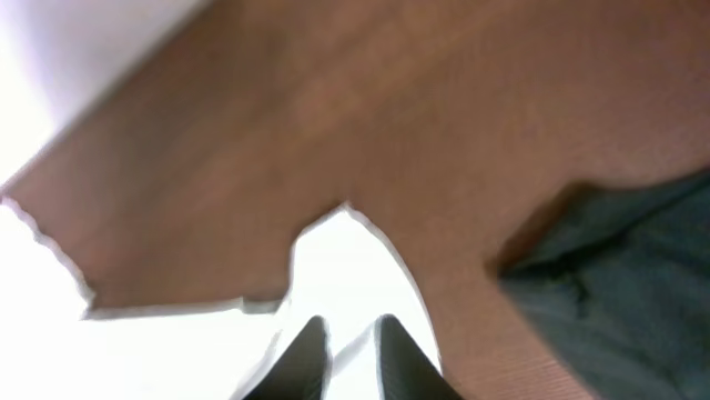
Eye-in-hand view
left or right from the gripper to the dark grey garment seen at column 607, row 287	right
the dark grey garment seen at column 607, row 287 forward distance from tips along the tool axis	98 mm
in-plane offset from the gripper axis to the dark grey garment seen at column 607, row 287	right: 149 mm; down: 62 mm
